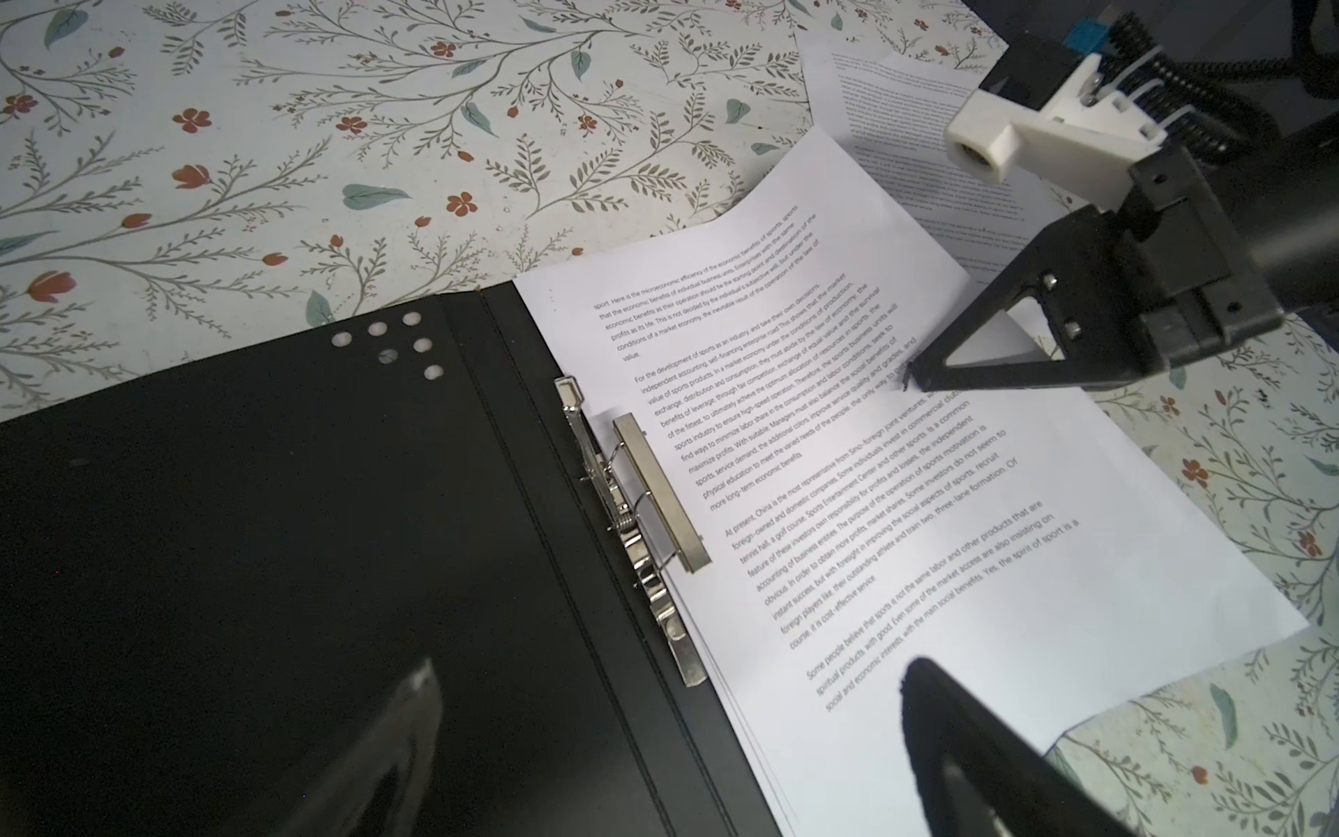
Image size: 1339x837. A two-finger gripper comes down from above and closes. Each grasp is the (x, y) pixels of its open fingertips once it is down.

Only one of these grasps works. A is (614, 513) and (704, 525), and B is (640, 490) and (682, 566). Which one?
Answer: A

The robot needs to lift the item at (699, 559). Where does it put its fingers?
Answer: [[612, 523], [683, 485]]

